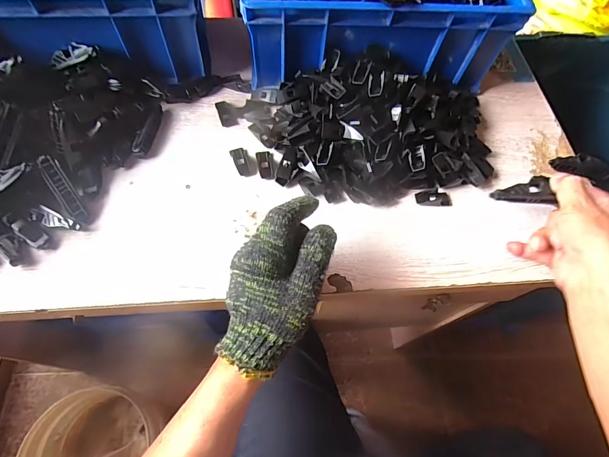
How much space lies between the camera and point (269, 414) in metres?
0.478

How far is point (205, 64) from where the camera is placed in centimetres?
47.2

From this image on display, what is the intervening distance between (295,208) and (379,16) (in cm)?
26.3

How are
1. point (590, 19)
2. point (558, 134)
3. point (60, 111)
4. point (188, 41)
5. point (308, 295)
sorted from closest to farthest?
point (308, 295), point (60, 111), point (188, 41), point (558, 134), point (590, 19)

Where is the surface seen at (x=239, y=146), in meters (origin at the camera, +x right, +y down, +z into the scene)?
(-0.082, -0.104, 0.443)

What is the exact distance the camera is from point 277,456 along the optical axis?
449mm

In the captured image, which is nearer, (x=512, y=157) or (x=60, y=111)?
(x=60, y=111)

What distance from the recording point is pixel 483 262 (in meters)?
0.391

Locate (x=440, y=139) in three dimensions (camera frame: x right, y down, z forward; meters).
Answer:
(0.167, -0.109, 0.429)

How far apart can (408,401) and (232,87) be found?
989 millimetres

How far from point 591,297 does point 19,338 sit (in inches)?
38.72

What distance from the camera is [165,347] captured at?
1001mm

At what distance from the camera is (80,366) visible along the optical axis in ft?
3.027

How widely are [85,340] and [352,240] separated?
847 mm

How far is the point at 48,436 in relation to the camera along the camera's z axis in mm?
783

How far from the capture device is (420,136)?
426mm

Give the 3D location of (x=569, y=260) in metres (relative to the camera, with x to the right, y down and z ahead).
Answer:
(0.248, 0.030, 0.326)

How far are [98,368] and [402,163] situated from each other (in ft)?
3.236

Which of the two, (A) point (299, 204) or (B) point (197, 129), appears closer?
(A) point (299, 204)

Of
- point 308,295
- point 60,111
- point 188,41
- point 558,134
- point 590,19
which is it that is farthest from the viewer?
point 590,19

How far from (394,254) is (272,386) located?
0.868ft

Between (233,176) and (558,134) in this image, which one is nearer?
(233,176)

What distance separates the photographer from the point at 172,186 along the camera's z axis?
0.412 m
